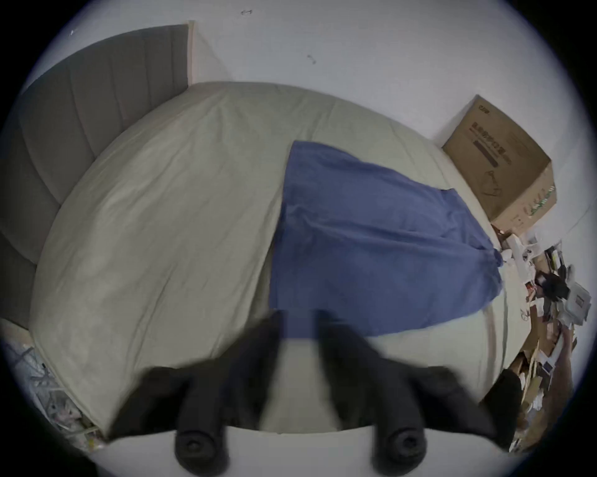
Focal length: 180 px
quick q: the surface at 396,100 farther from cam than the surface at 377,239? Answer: Yes
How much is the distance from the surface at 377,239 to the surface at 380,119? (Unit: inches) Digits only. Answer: 28.0
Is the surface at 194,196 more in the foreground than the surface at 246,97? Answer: Yes
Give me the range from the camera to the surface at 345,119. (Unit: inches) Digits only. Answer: 19.3
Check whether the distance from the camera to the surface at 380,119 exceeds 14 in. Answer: Yes
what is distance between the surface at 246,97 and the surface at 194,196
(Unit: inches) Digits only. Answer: 19.1
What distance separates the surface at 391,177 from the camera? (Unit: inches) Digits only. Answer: 13.9
